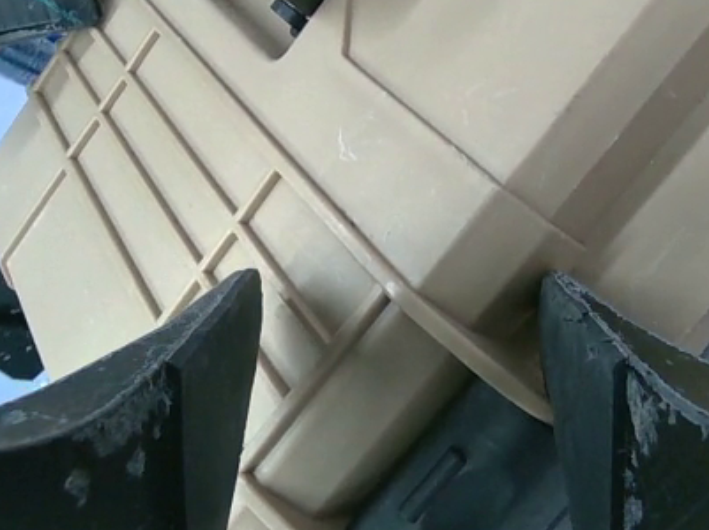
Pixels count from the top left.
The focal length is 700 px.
What's the fingertip-to-target distance if the target is the black latch, in cm? Tell me briefly.
About 4.9 cm.
